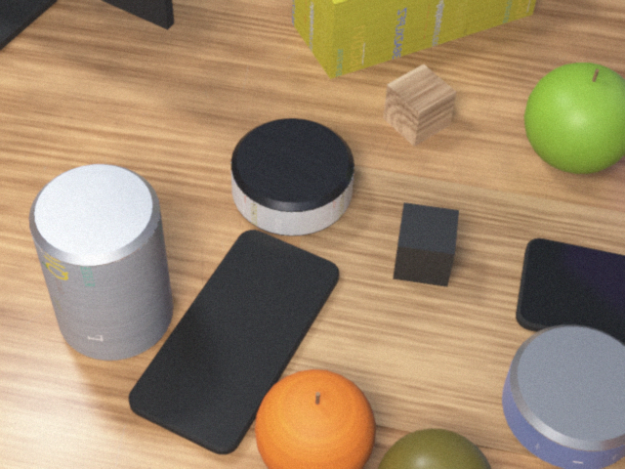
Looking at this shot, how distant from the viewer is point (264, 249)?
2.348ft

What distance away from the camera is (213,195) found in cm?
75.6

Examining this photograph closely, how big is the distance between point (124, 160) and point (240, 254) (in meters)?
0.13

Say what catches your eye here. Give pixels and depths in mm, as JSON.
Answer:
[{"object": "can", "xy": [104, 260], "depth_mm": 587}]

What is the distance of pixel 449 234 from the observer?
0.69m

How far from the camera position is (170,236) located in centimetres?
73.3

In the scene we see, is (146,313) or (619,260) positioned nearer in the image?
(146,313)

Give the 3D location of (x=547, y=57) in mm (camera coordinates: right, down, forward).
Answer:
(188, -142, 853)

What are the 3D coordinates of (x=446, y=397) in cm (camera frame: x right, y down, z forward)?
(8.3, 10.1, 66.1)

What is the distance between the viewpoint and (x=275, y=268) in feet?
2.32

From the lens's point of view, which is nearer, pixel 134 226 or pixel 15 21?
pixel 134 226

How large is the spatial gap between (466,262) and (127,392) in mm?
241

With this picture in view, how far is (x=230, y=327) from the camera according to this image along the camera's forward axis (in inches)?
26.66

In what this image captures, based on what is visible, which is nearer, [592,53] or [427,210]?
[427,210]

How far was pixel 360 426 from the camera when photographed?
587 millimetres

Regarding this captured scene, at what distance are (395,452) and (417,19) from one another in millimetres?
376

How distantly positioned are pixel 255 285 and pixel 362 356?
8.4 centimetres

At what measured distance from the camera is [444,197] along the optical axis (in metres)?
0.76
